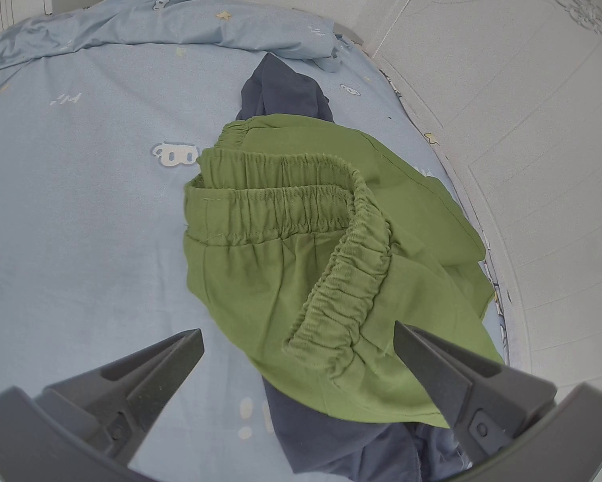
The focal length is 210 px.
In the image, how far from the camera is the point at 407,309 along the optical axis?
101mm

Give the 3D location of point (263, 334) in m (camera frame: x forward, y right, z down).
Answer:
(0.125, -0.024, 0.060)

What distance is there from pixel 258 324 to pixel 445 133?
605mm

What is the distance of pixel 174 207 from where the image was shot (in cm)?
16.6

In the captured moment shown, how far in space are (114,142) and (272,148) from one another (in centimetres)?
18.1

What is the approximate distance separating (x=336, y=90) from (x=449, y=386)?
49.0 centimetres

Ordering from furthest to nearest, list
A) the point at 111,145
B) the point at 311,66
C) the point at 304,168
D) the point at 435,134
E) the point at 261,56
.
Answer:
the point at 435,134 → the point at 311,66 → the point at 261,56 → the point at 111,145 → the point at 304,168

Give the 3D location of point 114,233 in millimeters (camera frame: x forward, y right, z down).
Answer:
(136, -158, -4)

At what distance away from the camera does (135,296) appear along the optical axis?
12.9cm

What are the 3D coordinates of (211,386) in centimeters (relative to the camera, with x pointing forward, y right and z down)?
(12.6, -6.4, 10.8)

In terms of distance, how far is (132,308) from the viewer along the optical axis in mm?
124

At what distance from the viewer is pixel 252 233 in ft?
0.39

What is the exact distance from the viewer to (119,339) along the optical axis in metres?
0.11

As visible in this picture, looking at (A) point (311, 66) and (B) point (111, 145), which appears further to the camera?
(A) point (311, 66)

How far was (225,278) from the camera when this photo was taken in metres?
0.12

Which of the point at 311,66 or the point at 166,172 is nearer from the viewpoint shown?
the point at 166,172

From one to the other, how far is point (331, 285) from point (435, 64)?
0.73 metres

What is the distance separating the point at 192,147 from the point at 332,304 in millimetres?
215

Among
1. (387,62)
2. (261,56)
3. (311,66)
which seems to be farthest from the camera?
(387,62)

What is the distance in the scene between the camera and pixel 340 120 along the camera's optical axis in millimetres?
319

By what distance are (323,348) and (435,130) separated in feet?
2.05

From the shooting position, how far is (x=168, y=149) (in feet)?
0.60
